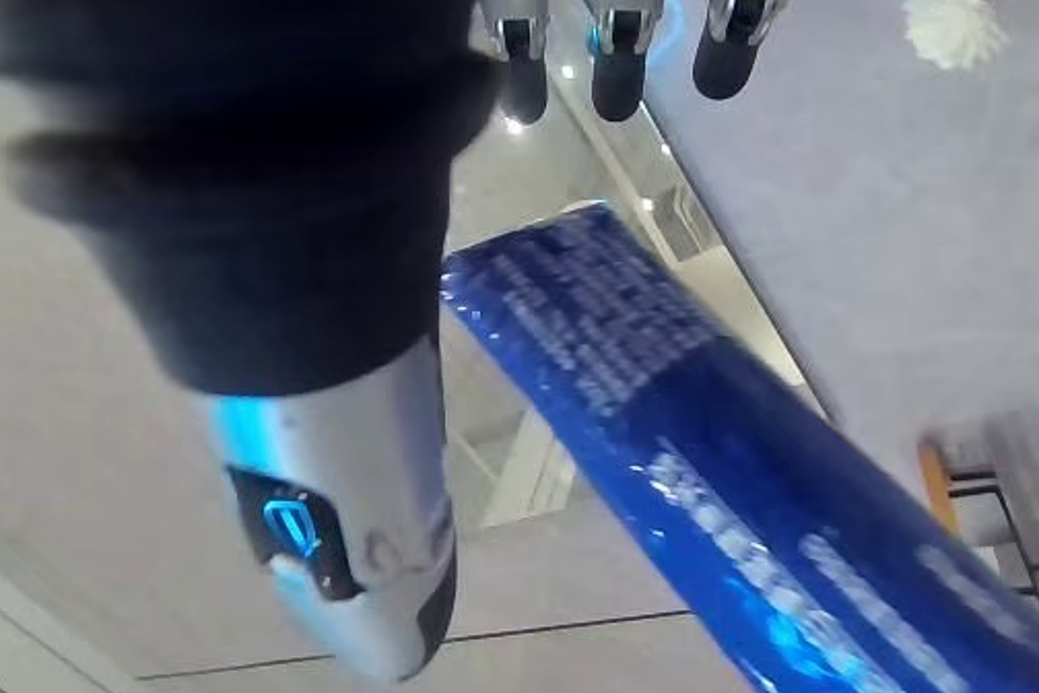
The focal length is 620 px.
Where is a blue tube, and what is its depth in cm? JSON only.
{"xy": [866, 625], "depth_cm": 8.2}
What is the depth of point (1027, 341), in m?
0.474
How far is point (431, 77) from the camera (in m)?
0.060
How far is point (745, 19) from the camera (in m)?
0.156
